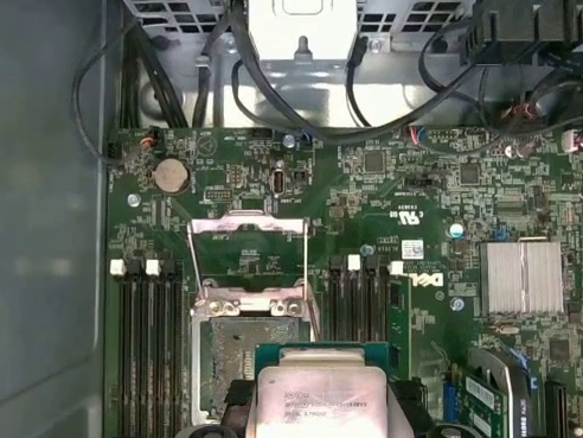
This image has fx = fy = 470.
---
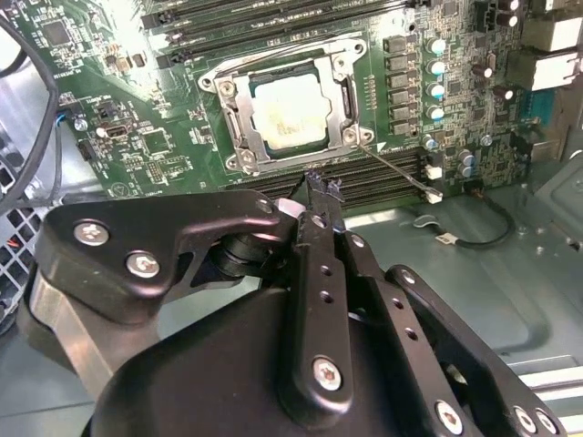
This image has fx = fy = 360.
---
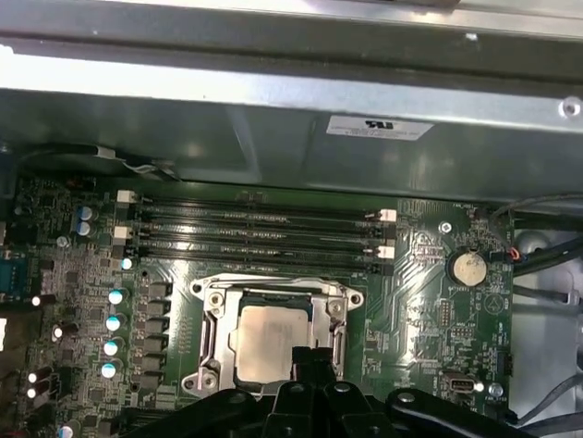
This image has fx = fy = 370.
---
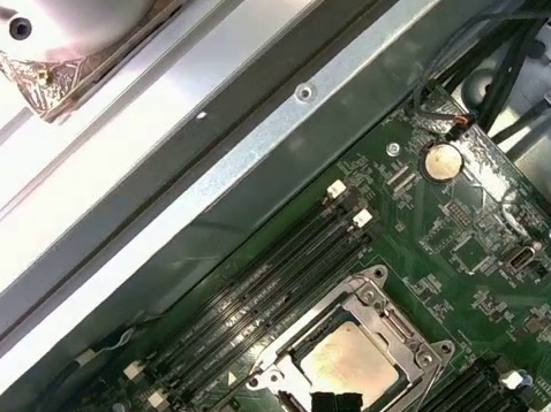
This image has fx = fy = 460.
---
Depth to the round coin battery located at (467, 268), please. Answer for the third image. around 0.215 m
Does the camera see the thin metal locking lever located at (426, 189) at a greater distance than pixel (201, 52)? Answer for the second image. yep
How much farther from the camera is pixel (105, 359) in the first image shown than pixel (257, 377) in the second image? 0.215 m
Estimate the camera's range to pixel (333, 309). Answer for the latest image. around 0.246 m
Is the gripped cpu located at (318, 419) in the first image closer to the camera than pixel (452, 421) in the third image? nope
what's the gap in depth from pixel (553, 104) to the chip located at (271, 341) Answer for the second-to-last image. around 0.132 m
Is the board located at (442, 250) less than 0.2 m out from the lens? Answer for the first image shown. nope
